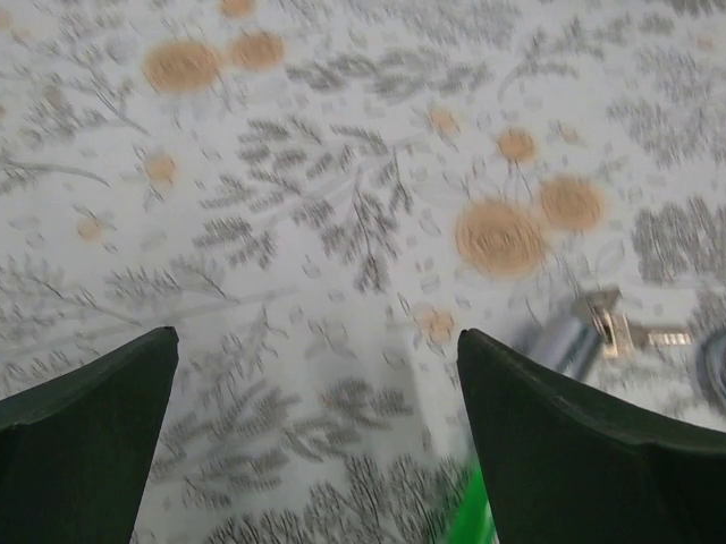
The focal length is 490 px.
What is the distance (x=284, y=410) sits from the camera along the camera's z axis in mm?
178

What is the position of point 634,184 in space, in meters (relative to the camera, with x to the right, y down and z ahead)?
(0.129, -0.042, 0.242)

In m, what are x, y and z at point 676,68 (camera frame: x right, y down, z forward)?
(0.172, -0.112, 0.282)

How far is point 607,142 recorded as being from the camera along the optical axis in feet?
0.83

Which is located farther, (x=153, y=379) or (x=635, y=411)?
(x=153, y=379)

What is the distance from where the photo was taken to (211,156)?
0.22 meters

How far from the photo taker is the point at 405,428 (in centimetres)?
18.0

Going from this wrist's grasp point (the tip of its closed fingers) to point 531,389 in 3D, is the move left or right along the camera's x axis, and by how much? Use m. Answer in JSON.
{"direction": "right", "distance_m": 0.048}

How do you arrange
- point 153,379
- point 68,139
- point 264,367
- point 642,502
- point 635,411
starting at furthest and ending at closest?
point 68,139 > point 264,367 > point 153,379 > point 635,411 > point 642,502

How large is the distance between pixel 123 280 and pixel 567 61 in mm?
255

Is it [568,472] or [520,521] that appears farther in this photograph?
[520,521]

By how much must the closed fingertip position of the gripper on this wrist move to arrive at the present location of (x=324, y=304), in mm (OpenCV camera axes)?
(-2, -7, 49)

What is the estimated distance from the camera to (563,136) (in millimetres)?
251

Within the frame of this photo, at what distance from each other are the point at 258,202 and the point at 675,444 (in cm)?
18.1

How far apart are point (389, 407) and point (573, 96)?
19.2 centimetres

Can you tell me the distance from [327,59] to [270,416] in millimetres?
186

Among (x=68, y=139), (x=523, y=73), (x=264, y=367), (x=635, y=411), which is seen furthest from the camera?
(x=523, y=73)

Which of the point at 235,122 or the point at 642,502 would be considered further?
the point at 235,122

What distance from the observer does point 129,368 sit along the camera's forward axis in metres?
0.11

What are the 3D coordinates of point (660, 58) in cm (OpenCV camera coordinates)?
(16.5, -11.9, 28.4)

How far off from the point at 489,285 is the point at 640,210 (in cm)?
8.7

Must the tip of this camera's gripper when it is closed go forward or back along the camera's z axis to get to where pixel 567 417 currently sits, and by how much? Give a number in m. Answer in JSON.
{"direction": "back", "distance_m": 0.061}

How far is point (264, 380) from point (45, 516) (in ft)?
0.35

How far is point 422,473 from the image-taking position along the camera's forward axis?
0.17 metres

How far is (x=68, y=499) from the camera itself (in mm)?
83

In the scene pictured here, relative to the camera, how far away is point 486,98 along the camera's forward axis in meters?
0.26

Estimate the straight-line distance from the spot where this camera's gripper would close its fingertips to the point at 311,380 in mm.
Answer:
41
